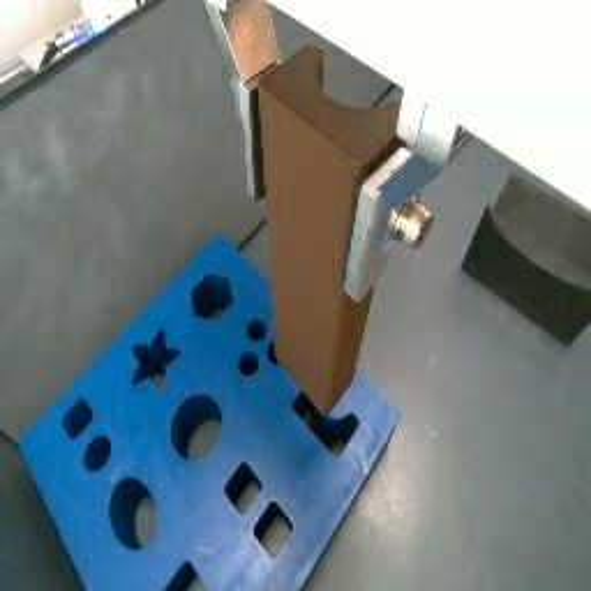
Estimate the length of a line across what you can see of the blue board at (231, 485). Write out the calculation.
Physical size ≈ 22.9 cm
Opposite edges: (99, 357), (313, 565)
Size in the image = √((313 - 99)² + (565 - 357)²) = 298 px
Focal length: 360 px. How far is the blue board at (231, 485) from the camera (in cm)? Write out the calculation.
Depth = focal length × physical size / size in the image = 360 × 22.9 / 298 = 27.7 cm
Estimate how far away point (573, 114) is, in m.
0.060
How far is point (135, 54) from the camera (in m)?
0.367
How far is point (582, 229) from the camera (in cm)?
39.1
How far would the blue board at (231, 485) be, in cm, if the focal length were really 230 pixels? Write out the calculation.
Depth = focal length × physical size / size in the image = 230 × 22.9 / 298 = 17.7 cm
